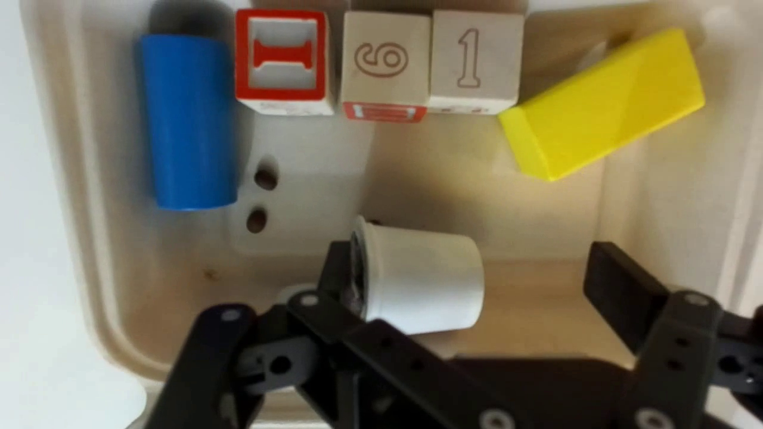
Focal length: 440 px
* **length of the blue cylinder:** 6 cm
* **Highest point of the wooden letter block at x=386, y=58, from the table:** 3 cm
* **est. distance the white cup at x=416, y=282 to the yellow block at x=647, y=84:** 10 cm
